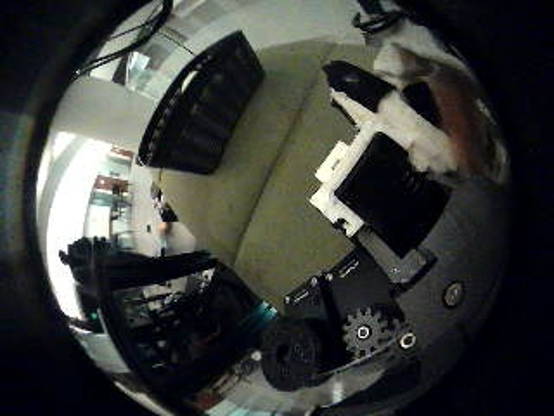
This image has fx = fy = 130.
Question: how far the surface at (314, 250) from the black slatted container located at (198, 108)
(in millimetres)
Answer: 305mm

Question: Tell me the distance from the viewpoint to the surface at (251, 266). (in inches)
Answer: 9.1in

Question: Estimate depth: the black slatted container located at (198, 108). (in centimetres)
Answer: 17.3cm

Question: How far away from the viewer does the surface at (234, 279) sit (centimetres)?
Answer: 38.1cm

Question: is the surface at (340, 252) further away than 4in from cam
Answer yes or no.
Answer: yes

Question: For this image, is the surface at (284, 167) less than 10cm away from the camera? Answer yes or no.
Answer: no

